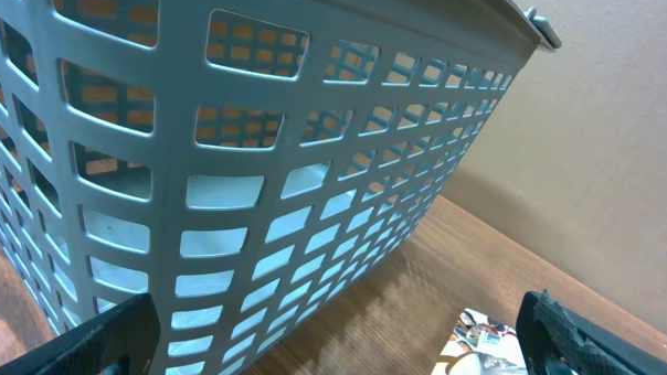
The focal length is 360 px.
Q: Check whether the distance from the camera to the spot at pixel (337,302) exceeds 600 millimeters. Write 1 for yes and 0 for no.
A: 0
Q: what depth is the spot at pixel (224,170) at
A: roughly 103 millimeters
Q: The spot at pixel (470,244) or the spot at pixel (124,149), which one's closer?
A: the spot at pixel (124,149)
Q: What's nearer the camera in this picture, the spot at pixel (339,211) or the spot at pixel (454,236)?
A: the spot at pixel (339,211)
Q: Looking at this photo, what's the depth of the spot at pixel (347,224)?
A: roughly 207 millimeters
